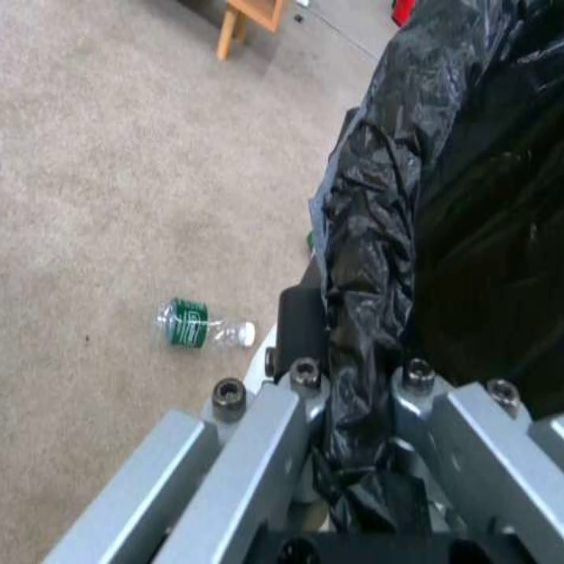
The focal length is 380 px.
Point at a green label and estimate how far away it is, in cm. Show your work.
Location: (189, 330)
Edges: (173, 322), (207, 325)
Size in the image = sqrt((207 - 173)^2 + (325 - 322)^2) = 34 px
Real size: about 5.2 cm
Depth = focal length * real size / size in the image = 380 * 5.2 / 34 = 58.1 cm
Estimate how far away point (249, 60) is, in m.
1.309
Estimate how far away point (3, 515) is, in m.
0.437
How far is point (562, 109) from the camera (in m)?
0.169
